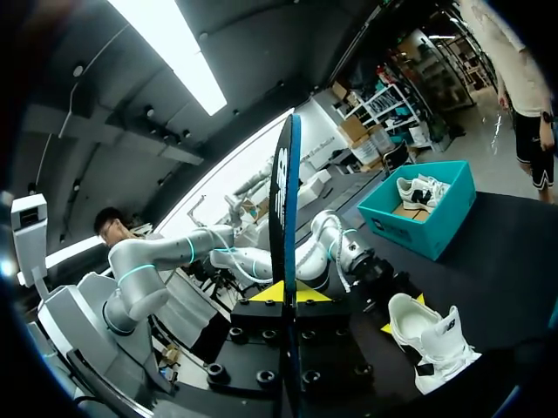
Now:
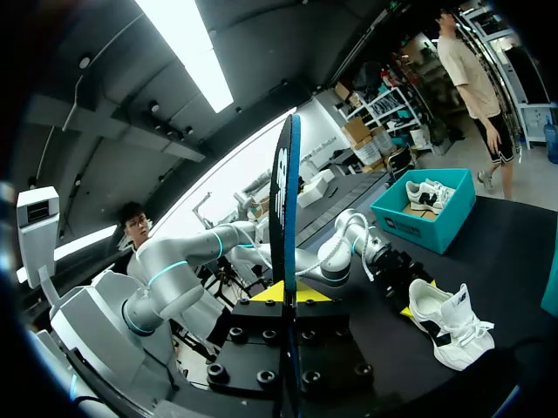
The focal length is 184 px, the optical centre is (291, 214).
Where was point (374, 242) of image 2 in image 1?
[351, 248]
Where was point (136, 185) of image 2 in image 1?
[135, 189]
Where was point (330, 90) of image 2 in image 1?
[328, 89]
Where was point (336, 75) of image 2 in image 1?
[333, 74]
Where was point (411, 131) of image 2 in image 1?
[410, 129]
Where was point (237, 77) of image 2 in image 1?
[232, 79]
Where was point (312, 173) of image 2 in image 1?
[310, 174]
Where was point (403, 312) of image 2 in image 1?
[384, 328]
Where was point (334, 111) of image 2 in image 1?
[332, 111]
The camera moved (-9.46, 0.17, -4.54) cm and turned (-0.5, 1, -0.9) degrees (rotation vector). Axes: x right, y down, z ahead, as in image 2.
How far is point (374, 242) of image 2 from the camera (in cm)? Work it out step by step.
In image 1: (351, 248)
Lens distortion: too large to triangulate
Estimated depth ≈ 47.0 cm
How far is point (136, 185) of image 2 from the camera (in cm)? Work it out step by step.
In image 1: (135, 189)
Lens distortion: too large to triangulate
Estimated depth ≈ 328.8 cm
